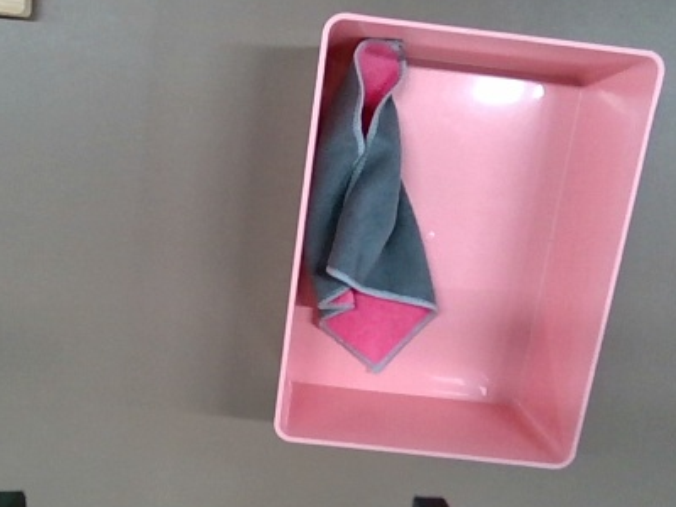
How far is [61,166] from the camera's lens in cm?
55.3

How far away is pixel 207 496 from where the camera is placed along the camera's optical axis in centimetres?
62.3

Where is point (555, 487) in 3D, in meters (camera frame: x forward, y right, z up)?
(0.654, 0.210, -0.229)

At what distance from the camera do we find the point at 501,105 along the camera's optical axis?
1.912ft

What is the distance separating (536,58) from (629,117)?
0.268 feet

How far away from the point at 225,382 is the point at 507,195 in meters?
0.307

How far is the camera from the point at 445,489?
2.113 ft

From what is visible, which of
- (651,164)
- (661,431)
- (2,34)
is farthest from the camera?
(661,431)

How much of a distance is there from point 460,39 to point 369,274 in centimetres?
19.8

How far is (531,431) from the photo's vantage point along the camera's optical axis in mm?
580

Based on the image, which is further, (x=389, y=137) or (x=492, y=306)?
(x=492, y=306)

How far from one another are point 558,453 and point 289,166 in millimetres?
326

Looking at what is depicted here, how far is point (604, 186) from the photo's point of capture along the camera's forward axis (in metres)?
0.538

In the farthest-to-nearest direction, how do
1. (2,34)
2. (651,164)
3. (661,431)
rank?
(661,431) > (651,164) > (2,34)

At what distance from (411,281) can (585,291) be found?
0.455 feet

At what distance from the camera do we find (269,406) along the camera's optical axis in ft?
2.010

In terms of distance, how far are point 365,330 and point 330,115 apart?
0.635 ft

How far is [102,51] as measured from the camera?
54.0 centimetres

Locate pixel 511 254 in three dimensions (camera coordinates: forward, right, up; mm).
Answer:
(608, 154, -1)

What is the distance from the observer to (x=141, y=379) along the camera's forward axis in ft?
1.954

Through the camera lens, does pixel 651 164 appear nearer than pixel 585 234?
No

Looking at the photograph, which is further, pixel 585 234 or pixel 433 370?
pixel 433 370

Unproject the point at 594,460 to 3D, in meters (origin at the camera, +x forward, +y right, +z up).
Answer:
(0.653, 0.246, -0.201)
